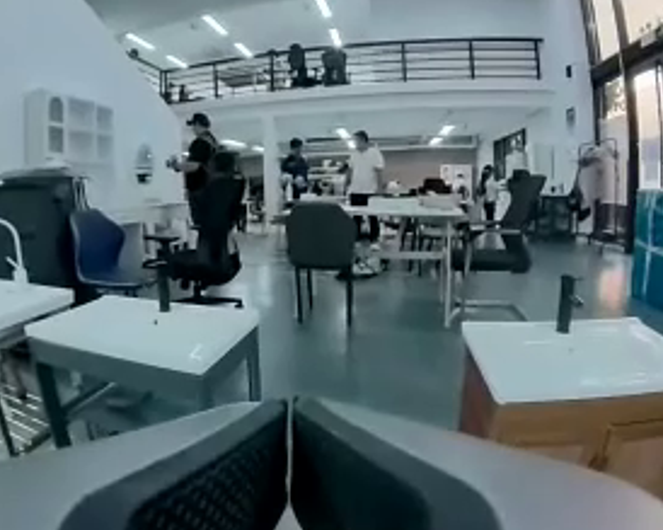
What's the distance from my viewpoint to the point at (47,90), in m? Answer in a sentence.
The z-distance from the camera to the point at (47,90) is 2.45 m.
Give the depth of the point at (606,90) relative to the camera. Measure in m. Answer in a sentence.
Relative to the camera, the point at (606,90) sits at a depth of 4.17 m.
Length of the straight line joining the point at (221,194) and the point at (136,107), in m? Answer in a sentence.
A string stretched from the point at (221,194) to the point at (136,107) would measure 2.96 m.
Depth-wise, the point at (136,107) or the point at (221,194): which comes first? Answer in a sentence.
Between the point at (136,107) and the point at (221,194), the one that comes first in depth is the point at (221,194).
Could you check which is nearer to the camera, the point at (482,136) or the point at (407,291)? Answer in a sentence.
Looking at the point at (482,136) and the point at (407,291), what sits nearer the lens is the point at (407,291).
